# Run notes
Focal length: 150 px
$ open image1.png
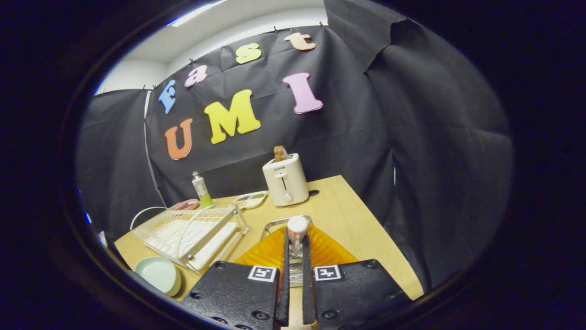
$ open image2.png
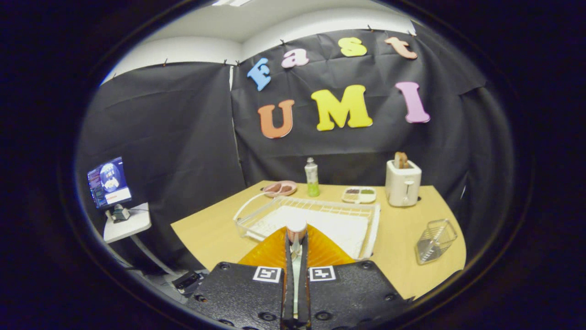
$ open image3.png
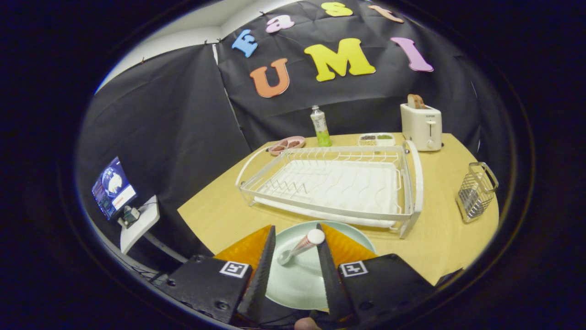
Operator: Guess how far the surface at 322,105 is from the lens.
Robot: 0.790 meters.
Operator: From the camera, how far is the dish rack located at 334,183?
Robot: 0.384 meters.
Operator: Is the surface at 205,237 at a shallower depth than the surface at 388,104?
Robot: Yes.
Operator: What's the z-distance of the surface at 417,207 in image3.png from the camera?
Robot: 0.137 meters.
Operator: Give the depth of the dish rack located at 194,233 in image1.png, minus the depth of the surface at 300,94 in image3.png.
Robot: -0.478 meters.
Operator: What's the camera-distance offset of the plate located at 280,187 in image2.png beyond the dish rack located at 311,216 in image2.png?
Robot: 0.359 meters.
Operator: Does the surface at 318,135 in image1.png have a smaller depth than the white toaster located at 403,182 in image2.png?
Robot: No.
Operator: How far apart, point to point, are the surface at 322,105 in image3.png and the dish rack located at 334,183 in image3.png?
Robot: 0.628 meters.
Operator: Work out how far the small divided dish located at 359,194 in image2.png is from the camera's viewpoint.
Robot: 0.656 meters.
